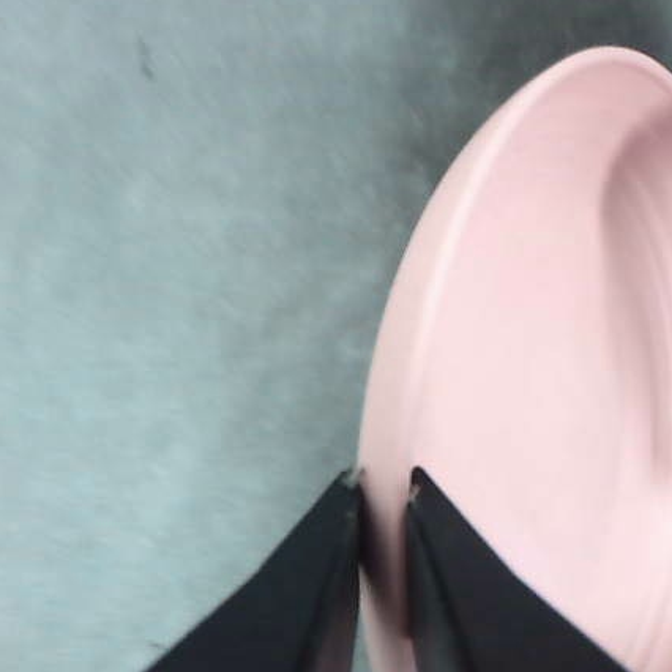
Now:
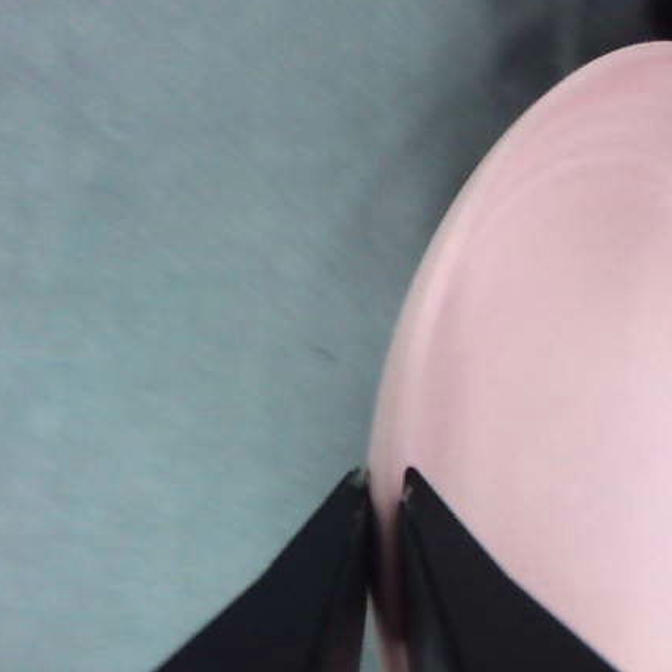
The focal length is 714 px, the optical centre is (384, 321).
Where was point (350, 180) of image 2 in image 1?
[189, 441]
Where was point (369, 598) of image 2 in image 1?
on the gripper
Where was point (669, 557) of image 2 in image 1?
out of view
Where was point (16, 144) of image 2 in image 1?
out of view
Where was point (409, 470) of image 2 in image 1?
on the gripper
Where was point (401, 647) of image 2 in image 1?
on the gripper
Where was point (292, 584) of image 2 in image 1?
on the gripper
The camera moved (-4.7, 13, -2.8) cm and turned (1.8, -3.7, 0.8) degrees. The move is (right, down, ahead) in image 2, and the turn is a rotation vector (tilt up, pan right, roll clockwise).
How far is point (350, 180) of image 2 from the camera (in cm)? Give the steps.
In image 1: (189, 441)
Lens distortion: small
Corrected for the turn = (189, 441) rotated by (-1.8, 3.7, -0.8) degrees = (239, 465)
Disparity in y = 465 - 180 = 285 px
Pixels from centre = 465 - 321 = 144 px
Depth = (focal length * move down - pixels from centre * move ahead) / disparity = (714 * 13 - 144 * (-2.8)) / 285 = (9282 - (-403.2)) / 285 = 9685.2 / 285 = 34.0 cm
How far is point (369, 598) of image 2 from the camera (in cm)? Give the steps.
In image 1: it moves with the camera, so can't triangulate
Depth ~ 11.1 cm
